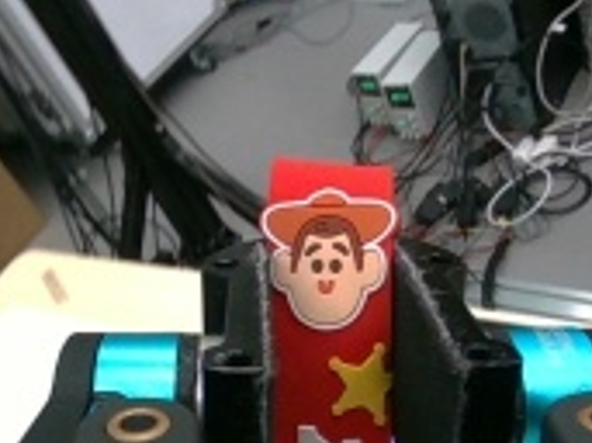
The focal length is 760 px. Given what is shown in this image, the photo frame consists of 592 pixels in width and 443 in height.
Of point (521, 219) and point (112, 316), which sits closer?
point (112, 316)

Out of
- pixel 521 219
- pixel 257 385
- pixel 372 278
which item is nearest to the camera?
pixel 257 385

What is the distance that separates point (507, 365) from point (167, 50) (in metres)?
2.400

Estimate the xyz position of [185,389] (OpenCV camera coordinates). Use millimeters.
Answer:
(-12, 18, 80)

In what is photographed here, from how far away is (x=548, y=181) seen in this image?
1.443 metres

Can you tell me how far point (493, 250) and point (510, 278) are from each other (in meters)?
0.082

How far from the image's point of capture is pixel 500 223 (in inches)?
55.62

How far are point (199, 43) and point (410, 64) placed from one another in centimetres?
110.3

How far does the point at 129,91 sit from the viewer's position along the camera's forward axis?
4.644ft

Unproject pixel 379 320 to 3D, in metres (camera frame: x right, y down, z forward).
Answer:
(0.011, 0.013, 0.097)

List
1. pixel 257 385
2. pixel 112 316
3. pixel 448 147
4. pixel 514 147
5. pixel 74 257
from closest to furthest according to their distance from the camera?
1. pixel 257 385
2. pixel 112 316
3. pixel 74 257
4. pixel 514 147
5. pixel 448 147

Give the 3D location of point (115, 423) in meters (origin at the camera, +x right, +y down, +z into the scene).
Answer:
(-0.017, 0.019, 0.067)

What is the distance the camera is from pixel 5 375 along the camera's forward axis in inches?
23.69

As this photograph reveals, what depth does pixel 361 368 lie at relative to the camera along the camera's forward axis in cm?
9.8

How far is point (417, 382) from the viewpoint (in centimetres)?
8.8

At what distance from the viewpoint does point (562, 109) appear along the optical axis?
1.593 meters

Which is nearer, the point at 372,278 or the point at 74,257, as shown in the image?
the point at 372,278

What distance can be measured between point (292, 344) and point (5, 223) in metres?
2.124

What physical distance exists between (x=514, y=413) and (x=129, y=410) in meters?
0.038

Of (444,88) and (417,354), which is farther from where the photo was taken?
(444,88)

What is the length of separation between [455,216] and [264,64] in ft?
3.470

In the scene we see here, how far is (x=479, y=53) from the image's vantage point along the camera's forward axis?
59.94 inches

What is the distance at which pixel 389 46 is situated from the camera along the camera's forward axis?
1776 mm
